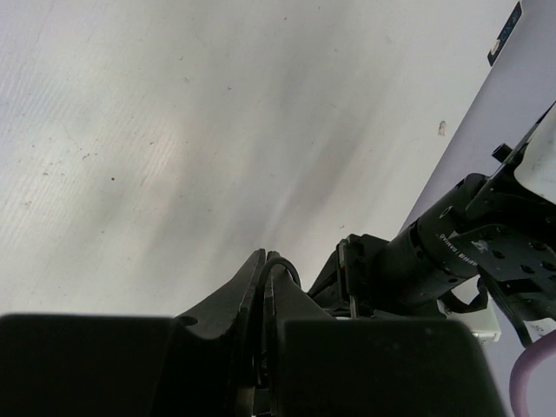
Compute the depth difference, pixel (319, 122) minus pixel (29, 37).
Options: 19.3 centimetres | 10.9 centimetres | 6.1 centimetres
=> 19.3 centimetres
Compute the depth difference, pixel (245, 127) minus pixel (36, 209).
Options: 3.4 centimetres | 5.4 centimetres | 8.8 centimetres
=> 8.8 centimetres
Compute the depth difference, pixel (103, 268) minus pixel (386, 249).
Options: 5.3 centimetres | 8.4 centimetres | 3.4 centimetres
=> 5.3 centimetres
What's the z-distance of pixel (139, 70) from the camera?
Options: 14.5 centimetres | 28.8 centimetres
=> 28.8 centimetres
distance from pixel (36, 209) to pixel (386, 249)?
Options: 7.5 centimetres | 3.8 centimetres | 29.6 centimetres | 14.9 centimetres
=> 29.6 centimetres
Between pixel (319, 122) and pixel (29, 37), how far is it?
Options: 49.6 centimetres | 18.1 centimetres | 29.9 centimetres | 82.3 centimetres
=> 29.9 centimetres
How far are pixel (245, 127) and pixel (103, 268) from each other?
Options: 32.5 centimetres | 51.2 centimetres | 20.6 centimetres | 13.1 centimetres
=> 20.6 centimetres
